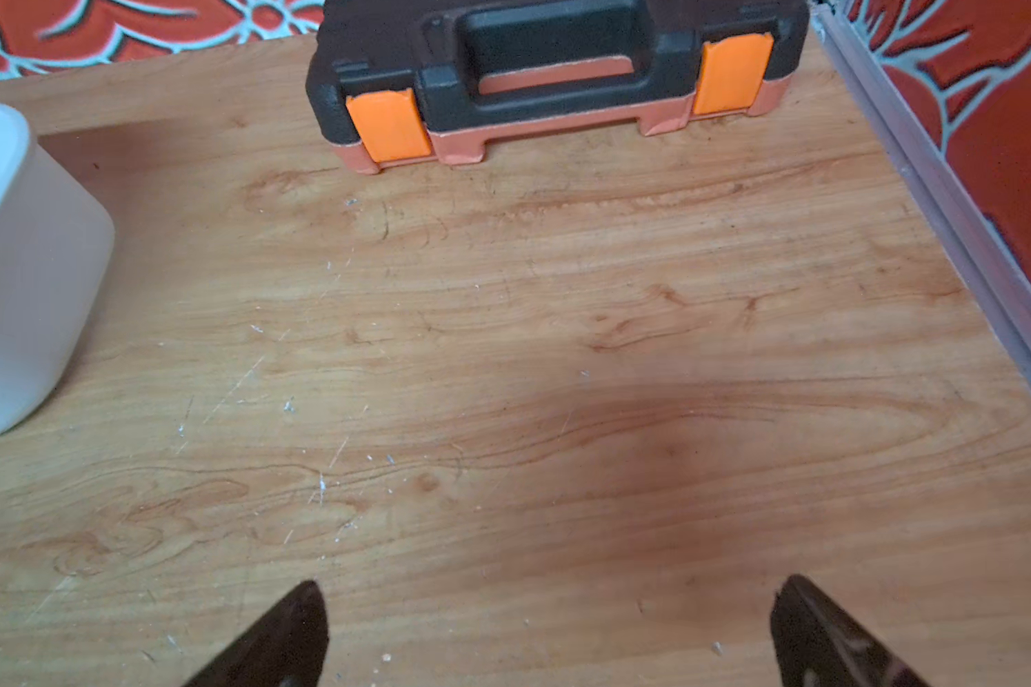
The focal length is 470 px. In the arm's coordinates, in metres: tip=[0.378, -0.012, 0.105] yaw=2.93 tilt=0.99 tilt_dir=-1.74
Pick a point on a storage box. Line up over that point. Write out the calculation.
Storage box: at (27, 278)
Where the gripper would land: (571, 615)
Gap right in the image ≈ -0.249 m
Gap up in the image ≈ 0.126 m
Image right, in the arm's axes = (cos(yaw), sin(yaw)) = (cos(2.93), sin(2.93)) = (-0.978, 0.210)
Image up, in the arm's axes = (-sin(yaw), cos(yaw)) = (-0.210, -0.978)
Move = gap right * image right + gap up * image up = -0.249 * (-0.978, 0.210) + 0.126 * (-0.210, -0.978) = (0.217, -0.176) m
Target = tip + move = (0.378, -0.012) + (0.217, -0.176) = (0.595, -0.188) m
Length of the move = sqrt(0.217^2 + (-0.176)^2) = 0.279 m
Lined up already (within 0.02 m)? 0.279 >= 0.02, so no
